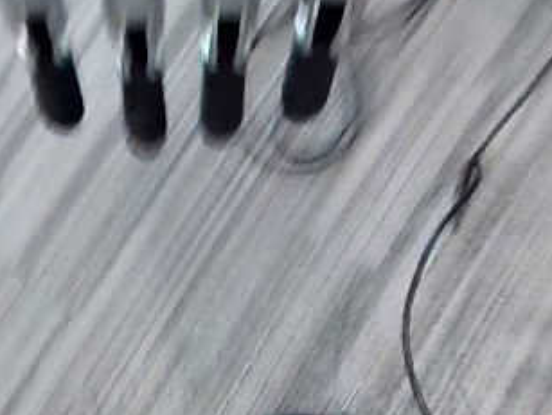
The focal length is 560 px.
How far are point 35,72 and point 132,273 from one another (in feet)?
1.71

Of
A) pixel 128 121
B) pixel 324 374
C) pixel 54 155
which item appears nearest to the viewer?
pixel 128 121

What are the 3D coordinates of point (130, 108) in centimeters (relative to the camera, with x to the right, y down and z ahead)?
(-4.4, -3.0, 16.7)

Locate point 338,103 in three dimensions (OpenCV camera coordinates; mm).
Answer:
(72, -122, 675)

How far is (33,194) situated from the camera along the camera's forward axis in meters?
0.69

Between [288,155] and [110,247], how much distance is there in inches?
9.46

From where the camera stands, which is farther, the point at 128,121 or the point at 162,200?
the point at 162,200

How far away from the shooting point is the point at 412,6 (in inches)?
27.32

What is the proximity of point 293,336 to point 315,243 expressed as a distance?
0.348ft

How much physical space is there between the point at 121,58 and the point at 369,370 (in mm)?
512

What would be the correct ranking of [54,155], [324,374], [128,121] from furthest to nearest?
1. [54,155]
2. [324,374]
3. [128,121]

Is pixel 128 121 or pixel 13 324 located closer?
pixel 128 121

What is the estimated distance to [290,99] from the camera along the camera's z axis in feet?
0.51

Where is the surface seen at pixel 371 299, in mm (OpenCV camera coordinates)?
(100, 99, 615)

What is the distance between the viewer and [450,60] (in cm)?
67.3

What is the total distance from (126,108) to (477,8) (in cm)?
61.6

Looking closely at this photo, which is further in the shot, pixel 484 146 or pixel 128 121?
pixel 484 146

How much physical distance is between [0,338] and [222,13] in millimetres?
634

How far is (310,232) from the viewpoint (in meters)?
0.64

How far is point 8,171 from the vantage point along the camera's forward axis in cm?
70.9

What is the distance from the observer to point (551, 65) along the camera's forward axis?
658mm

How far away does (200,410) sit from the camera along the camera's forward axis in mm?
597

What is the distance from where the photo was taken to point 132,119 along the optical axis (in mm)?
171
